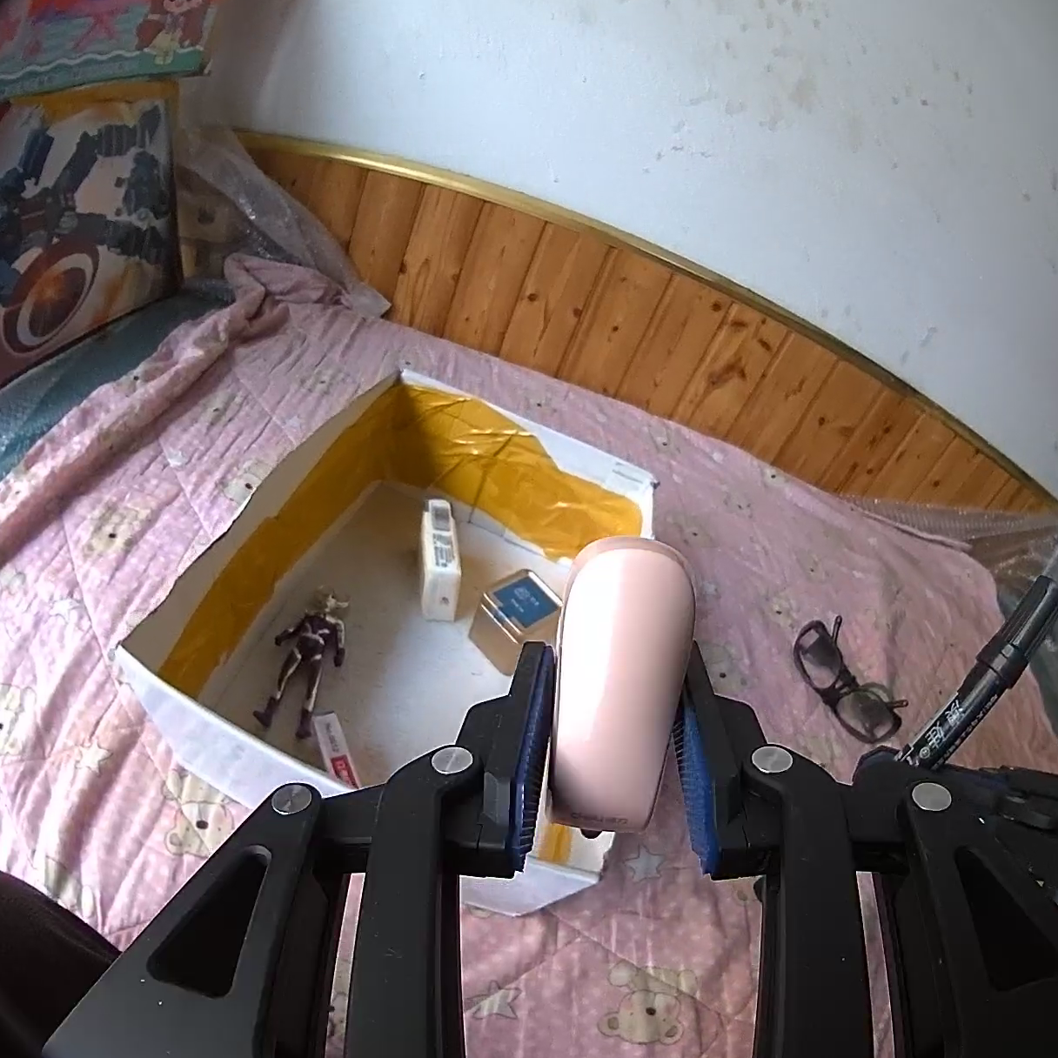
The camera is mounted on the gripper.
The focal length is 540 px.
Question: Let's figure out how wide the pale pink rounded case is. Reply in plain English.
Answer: 2.2 cm, roughly.

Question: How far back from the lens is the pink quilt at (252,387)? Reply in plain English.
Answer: It's about 47.5 cm away.

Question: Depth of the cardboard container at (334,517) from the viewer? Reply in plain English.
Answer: 38.2 cm from the camera.

